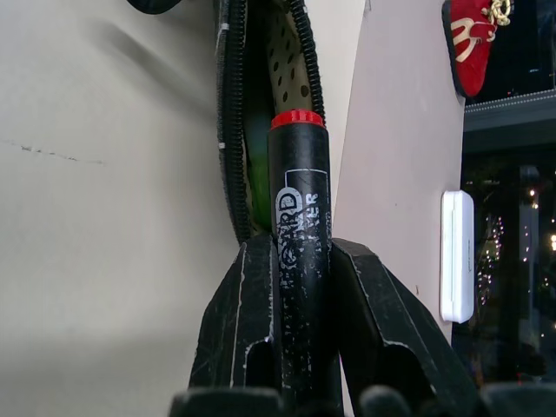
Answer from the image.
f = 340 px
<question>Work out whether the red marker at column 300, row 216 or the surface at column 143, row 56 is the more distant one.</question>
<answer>the surface at column 143, row 56</answer>
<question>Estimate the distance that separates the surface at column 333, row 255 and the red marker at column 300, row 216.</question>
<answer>13 millimeters</answer>
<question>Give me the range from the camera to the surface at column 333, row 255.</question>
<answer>90 millimeters</answer>
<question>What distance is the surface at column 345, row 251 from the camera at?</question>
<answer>82 millimeters</answer>
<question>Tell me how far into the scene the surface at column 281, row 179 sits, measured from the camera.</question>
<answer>93 millimeters</answer>
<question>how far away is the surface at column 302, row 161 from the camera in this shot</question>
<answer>93 millimeters</answer>
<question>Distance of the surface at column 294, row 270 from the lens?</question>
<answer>86 millimeters</answer>
